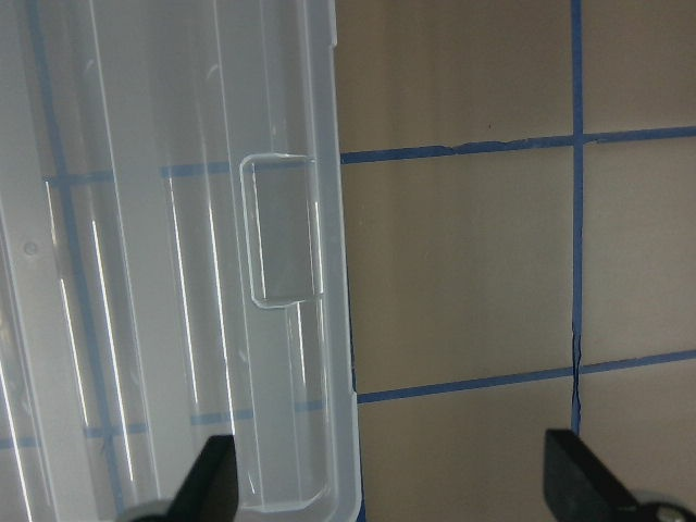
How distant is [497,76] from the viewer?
0.47m

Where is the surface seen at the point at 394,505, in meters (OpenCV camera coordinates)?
(0.047, 0.262, 0.542)

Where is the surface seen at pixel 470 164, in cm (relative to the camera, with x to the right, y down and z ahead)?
(11.4, -9.2, 48.2)

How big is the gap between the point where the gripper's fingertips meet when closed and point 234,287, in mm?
341

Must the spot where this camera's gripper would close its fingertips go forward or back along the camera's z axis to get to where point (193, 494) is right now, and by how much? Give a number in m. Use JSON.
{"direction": "back", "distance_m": 0.047}

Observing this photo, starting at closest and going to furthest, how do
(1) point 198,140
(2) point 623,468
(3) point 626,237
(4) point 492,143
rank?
(1) point 198,140
(4) point 492,143
(3) point 626,237
(2) point 623,468

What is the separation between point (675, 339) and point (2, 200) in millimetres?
678

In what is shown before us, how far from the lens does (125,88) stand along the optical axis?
0.43 m

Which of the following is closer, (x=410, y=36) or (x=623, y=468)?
(x=410, y=36)

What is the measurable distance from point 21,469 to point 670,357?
673 millimetres

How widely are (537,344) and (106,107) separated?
469mm

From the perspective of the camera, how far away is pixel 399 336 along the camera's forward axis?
1.661 feet

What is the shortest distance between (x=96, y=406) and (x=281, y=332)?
188 millimetres

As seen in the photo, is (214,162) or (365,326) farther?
(365,326)

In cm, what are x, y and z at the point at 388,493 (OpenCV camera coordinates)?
(4.1, 24.7, 53.9)

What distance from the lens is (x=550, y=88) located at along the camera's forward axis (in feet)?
1.57

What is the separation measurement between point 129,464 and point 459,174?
16.84 inches

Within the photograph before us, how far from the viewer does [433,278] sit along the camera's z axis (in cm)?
49.9

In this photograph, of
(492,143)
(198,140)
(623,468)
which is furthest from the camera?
(623,468)

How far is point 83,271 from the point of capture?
0.46 m

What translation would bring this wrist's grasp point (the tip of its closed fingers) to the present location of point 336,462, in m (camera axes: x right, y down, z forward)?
(-0.020, 0.067, 0.151)

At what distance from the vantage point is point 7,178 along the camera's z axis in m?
0.43

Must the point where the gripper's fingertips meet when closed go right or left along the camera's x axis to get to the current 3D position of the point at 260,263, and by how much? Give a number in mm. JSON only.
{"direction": "left", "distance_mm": 96}

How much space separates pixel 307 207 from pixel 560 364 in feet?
1.03

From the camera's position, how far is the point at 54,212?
1.458 feet

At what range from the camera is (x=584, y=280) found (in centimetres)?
51.9

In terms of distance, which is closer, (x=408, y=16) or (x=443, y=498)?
(x=408, y=16)
